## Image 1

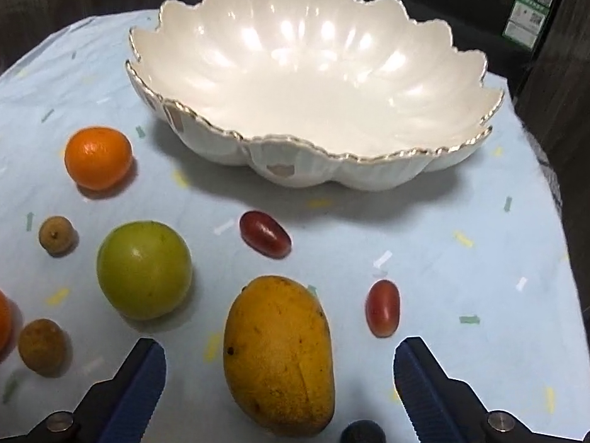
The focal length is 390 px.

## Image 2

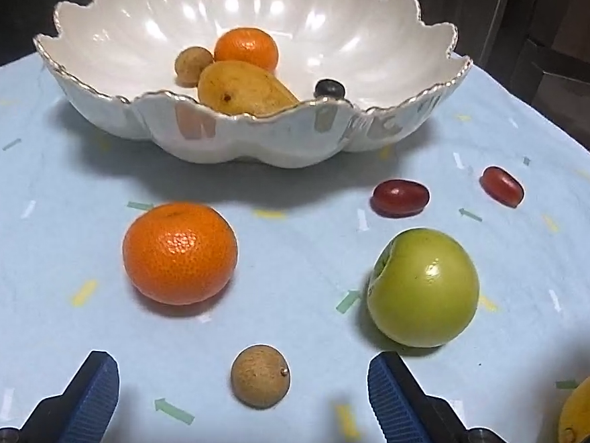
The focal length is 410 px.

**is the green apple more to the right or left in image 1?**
left

